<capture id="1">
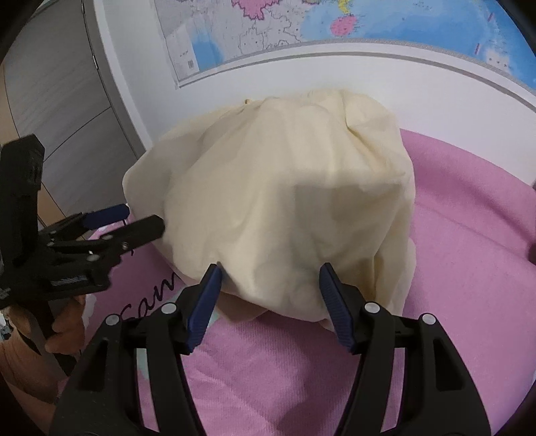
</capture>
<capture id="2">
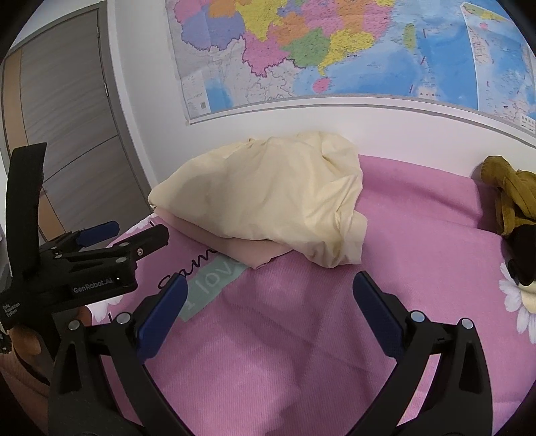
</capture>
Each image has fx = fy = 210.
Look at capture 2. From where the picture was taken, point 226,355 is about 13.1 cm away.
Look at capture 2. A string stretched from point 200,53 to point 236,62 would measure 12.6 cm.
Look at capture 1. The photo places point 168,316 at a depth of 6.4 cm.
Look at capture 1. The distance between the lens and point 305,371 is 9.5 cm.
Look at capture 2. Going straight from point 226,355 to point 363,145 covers 32.5 cm.
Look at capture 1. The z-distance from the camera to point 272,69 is 22.5 cm.
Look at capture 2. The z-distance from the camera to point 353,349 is 11.7 cm.
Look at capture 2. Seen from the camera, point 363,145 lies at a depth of 28.0 cm.
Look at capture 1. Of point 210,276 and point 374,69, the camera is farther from point 374,69.
